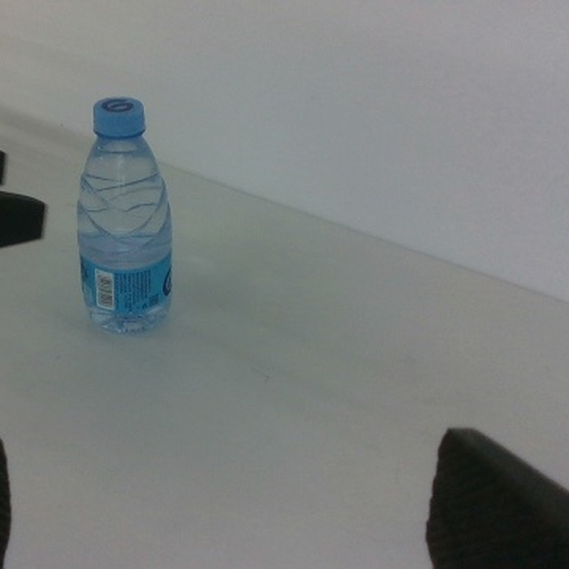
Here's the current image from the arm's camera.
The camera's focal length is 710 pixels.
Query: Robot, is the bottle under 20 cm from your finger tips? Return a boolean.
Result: False
